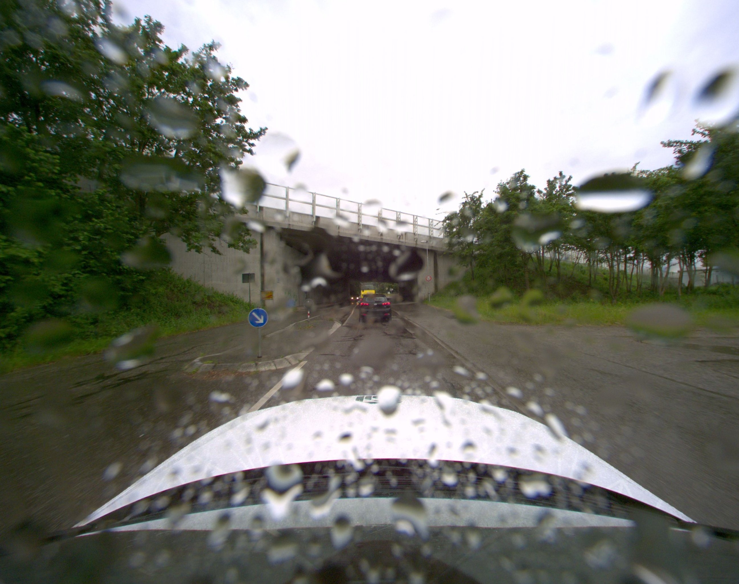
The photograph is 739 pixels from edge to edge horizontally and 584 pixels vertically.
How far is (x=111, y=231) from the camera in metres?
8.92

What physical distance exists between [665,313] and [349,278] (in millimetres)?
63765

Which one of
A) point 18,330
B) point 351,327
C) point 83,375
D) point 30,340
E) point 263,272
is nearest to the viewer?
point 18,330

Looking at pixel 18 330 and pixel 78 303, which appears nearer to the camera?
pixel 18 330

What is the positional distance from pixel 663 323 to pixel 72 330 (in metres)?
19.4

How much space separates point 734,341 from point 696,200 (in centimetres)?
849

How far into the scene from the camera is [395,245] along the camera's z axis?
32.6 meters

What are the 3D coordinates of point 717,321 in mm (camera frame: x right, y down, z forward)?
(12546, 1115, 10108)

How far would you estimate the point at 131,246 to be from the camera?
32.3 ft

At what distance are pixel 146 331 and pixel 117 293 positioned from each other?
5.12 feet

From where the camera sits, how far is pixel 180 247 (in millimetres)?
21615

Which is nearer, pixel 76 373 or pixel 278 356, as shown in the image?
pixel 278 356

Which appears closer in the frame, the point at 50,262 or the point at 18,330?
the point at 18,330

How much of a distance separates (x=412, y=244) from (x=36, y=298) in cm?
2938

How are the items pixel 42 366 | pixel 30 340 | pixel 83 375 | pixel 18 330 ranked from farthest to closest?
pixel 83 375 → pixel 30 340 → pixel 18 330 → pixel 42 366

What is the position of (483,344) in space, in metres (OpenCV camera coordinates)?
(2.95, 1.46, 7.53)

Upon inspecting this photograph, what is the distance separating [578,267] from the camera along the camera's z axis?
45.5m

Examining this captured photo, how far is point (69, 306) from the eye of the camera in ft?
27.1

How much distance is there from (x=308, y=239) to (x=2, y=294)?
22.2 m

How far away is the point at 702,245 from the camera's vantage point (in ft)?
93.2

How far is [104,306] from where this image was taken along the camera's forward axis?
8.87 m

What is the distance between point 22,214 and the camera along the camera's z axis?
752 cm

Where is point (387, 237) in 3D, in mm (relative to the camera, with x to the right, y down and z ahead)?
(1383, -5864, 30885)
